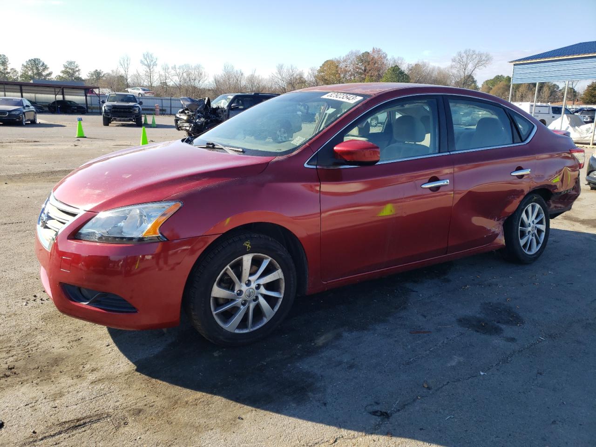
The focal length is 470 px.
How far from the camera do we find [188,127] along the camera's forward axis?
20.7 m

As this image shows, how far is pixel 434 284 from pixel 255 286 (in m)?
2.07

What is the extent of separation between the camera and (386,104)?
152 inches

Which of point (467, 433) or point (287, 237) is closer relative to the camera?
point (467, 433)

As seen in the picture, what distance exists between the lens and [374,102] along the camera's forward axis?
12.4ft

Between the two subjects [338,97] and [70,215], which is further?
[338,97]

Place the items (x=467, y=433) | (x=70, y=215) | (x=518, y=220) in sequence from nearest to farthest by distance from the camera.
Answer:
(x=467, y=433), (x=70, y=215), (x=518, y=220)

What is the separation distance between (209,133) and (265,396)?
251cm

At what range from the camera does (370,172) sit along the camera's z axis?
11.8 feet

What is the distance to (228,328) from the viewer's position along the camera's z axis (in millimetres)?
3121

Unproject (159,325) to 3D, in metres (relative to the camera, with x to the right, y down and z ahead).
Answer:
(-0.86, 0.63, 2.91)

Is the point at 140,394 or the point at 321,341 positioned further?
the point at 321,341

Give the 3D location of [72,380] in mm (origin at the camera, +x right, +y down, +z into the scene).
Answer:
(-1349, 939, 2814)

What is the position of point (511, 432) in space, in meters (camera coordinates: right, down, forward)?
(1.14, 1.11, 2.50)

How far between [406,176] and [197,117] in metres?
14.0

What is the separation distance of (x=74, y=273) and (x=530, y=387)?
9.36 feet

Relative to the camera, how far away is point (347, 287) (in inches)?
171

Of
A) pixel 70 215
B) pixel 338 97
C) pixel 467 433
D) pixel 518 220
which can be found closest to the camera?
pixel 467 433

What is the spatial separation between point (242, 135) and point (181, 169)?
933 millimetres

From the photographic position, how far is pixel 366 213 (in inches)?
141

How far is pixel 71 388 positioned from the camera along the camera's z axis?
2736mm

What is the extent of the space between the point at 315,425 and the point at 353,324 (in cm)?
121

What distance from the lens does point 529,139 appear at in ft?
15.9
